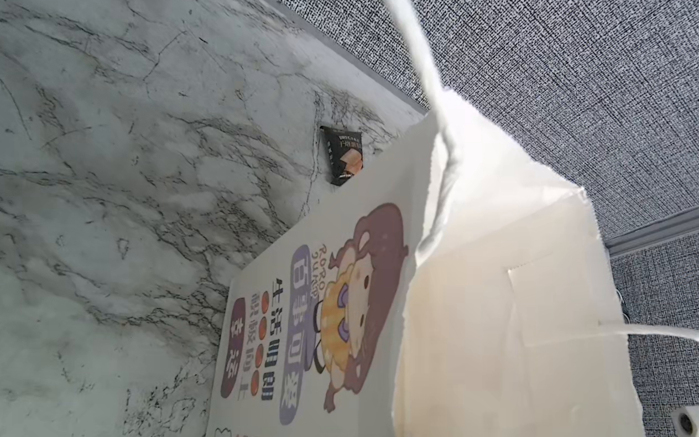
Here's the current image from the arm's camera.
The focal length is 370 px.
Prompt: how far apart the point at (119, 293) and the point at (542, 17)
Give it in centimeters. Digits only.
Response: 57.4

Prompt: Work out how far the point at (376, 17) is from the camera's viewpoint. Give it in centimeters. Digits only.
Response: 53.9

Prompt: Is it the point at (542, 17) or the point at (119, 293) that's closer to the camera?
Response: point at (119, 293)

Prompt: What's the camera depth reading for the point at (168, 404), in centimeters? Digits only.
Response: 28.8

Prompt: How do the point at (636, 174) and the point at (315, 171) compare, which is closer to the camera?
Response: point at (315, 171)

